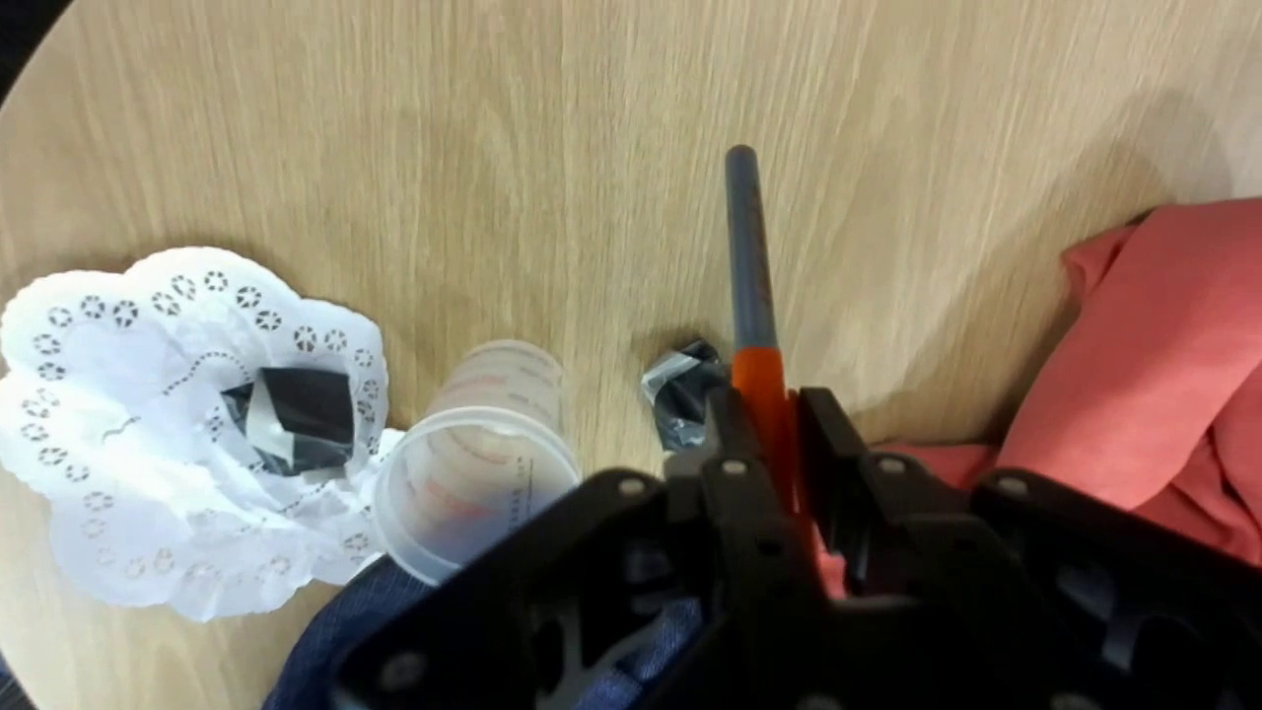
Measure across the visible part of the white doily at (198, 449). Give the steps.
Actual size: about 20.5 cm
Edges: (165, 252), (227, 614)
Size in the image = sqrt((227 - 165)^2 + (614 - 252)^2) = 367 px
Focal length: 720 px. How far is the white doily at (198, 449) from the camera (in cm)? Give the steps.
Distance = focal length * actual size / size in the image = 720 * 20.5 / 367 = 40.2 cm
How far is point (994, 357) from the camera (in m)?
0.41
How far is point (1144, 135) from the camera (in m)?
0.36
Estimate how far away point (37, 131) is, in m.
0.34
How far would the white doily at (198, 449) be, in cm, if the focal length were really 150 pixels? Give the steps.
Distance = focal length * actual size / size in the image = 150 * 20.5 / 367 = 8.4 cm
